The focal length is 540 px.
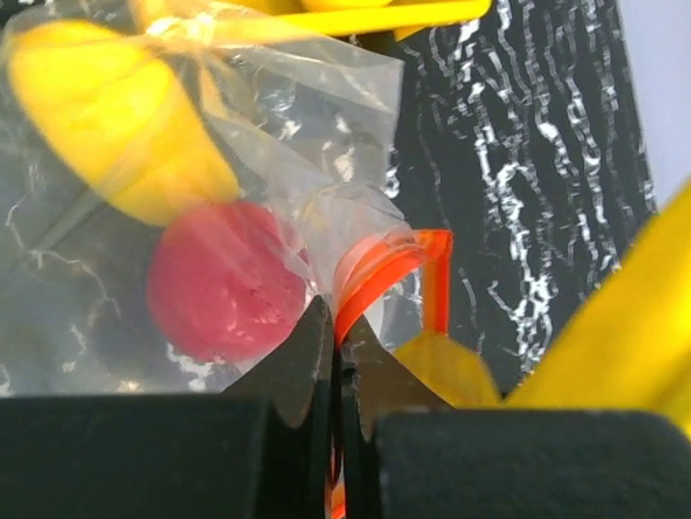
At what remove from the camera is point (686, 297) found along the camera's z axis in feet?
0.34

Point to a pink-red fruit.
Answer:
[223, 280]

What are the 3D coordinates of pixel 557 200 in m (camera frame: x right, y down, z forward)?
(0.206, -0.057, 0.516)

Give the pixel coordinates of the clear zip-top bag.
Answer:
(30, 280)

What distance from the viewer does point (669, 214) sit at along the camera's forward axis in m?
0.11

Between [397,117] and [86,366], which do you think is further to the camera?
[397,117]

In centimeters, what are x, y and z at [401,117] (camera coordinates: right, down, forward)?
(4.3, -10.8, 40.3)

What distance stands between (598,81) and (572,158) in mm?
102

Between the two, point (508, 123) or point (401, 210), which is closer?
point (401, 210)

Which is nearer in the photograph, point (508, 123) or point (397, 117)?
point (397, 117)

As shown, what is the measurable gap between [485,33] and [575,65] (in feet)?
0.45

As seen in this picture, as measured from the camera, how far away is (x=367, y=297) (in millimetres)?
121

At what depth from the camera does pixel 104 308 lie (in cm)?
26.3

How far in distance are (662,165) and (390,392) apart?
0.68m

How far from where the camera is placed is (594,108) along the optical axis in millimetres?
553

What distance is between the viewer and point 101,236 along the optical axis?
0.26 m

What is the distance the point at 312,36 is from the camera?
29.1cm

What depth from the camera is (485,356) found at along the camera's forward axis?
0.46 meters

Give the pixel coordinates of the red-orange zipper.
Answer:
(387, 259)
